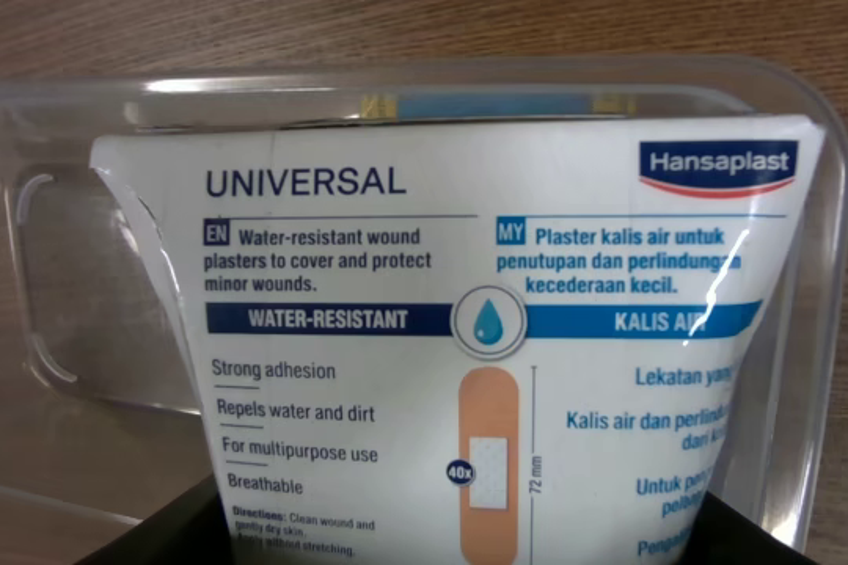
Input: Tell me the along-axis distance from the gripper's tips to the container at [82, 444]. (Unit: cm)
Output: 12.4 centimeters
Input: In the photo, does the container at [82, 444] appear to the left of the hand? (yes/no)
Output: yes
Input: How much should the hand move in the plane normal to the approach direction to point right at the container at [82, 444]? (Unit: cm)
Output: left 19.2 centimeters, then down 11.0 centimeters
